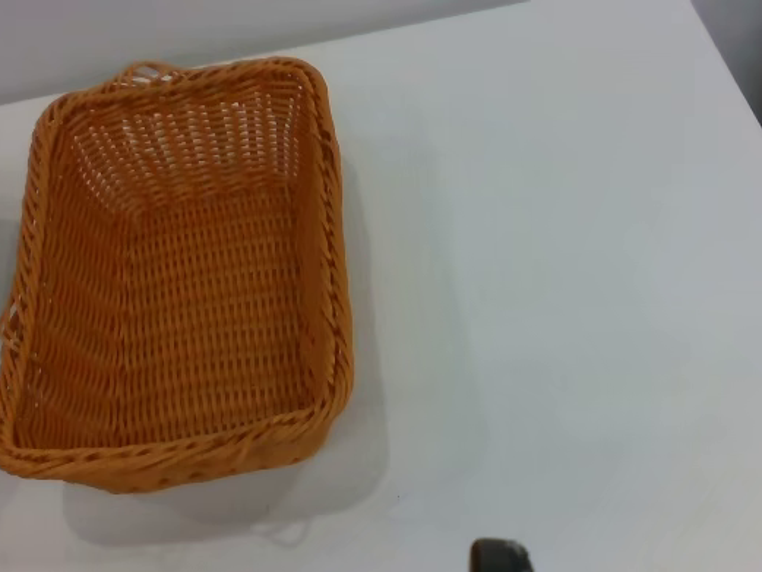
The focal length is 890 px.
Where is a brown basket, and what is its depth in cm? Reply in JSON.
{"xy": [174, 328], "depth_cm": 58.7}
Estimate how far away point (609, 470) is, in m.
0.502
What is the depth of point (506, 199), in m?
0.616
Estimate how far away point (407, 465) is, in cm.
51.8
